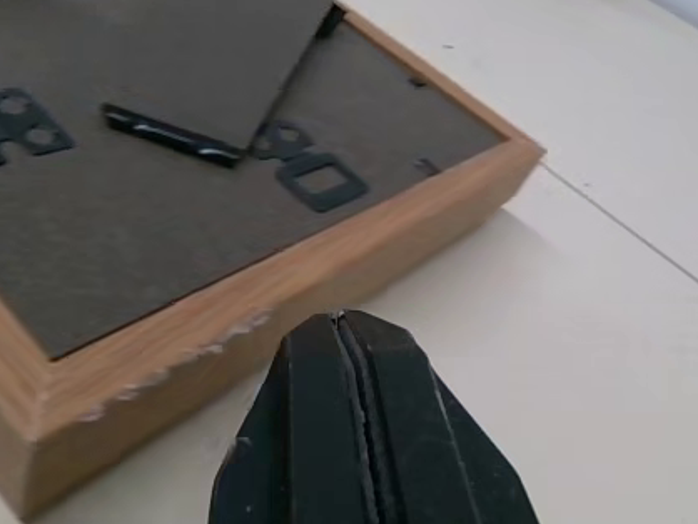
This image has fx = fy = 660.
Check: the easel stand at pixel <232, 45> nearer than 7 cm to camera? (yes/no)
No.
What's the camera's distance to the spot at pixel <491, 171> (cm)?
About 18.8 cm from the camera.
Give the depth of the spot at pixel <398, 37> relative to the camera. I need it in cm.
It's about 29.7 cm away.
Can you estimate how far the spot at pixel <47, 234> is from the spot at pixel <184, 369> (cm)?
My estimate is 3.4 cm.
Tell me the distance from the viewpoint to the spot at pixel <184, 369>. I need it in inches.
It's roughly 4.1 in from the lens.
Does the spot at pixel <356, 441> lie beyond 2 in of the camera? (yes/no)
Yes.
